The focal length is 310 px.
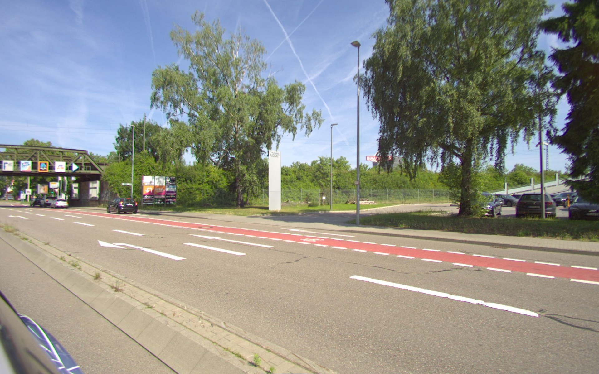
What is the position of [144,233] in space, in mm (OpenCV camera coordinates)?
(-6322, 1926, 13062)

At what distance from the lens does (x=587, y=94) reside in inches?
498

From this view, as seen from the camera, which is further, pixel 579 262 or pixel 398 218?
pixel 398 218

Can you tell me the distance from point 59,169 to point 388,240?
51.6 meters

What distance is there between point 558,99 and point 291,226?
14.1 metres

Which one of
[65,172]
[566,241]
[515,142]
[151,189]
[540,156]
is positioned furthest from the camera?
[65,172]

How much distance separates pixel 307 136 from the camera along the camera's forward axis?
103ft

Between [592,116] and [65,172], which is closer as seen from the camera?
[592,116]

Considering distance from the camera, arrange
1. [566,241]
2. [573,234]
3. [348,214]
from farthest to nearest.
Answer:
[348,214]
[573,234]
[566,241]

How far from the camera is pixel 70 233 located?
1261 centimetres

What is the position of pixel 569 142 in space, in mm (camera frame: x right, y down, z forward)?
(11345, -1758, 12837)

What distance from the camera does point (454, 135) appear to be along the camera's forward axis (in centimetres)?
1456

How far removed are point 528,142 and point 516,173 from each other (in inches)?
2016

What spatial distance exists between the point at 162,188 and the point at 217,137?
16.3 metres

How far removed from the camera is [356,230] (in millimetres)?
15087

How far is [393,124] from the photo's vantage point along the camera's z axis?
1627cm

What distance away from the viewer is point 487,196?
16775 mm

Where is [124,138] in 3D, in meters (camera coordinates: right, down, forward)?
(-35.45, -9.71, 64.89)

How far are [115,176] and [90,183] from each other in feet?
25.0

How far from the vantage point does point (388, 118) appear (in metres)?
16.4

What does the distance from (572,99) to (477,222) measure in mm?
6179

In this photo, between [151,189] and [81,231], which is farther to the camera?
[151,189]

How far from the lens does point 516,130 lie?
44.2ft
